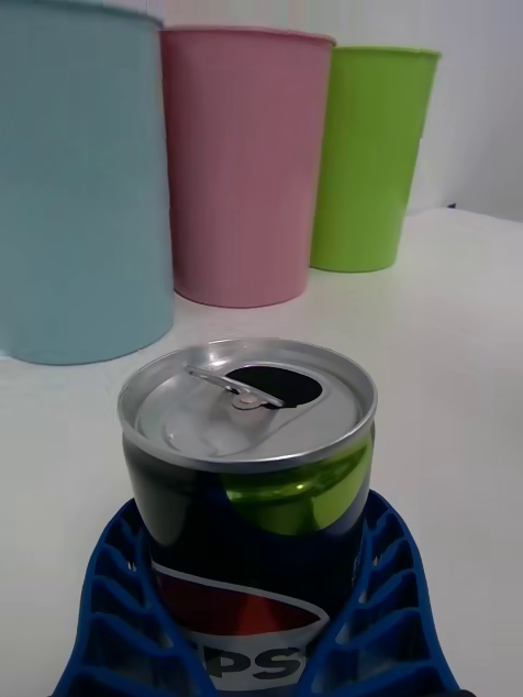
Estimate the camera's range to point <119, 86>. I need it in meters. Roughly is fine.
0.26
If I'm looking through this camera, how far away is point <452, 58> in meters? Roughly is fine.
0.67
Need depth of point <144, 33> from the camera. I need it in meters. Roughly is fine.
0.26
